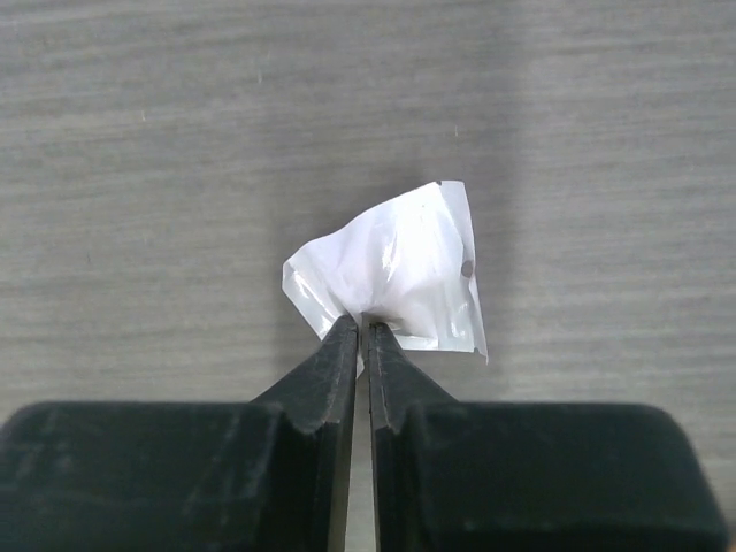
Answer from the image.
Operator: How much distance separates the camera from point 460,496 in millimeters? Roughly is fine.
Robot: 33 mm
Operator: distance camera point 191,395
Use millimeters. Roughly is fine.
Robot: 152 mm
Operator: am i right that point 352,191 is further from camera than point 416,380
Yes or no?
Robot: yes
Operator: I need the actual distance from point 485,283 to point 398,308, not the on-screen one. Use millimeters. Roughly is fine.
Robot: 32 mm
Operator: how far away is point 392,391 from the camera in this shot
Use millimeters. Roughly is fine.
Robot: 87 mm
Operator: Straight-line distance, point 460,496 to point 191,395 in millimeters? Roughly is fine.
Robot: 139 mm
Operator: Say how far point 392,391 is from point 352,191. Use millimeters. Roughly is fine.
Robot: 77 mm
